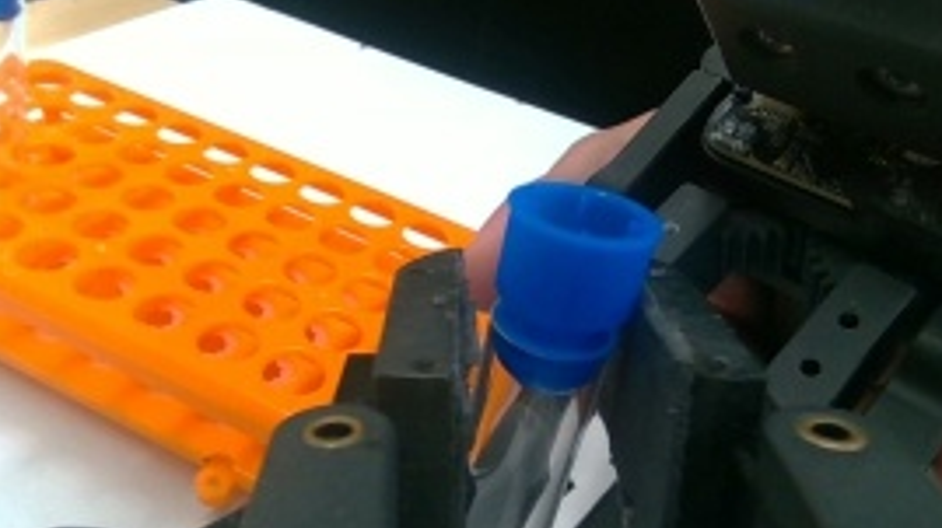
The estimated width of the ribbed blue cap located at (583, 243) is 0.6 in.
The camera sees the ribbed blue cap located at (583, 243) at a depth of 3.2 in.
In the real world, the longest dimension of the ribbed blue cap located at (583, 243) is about 1.0 in.
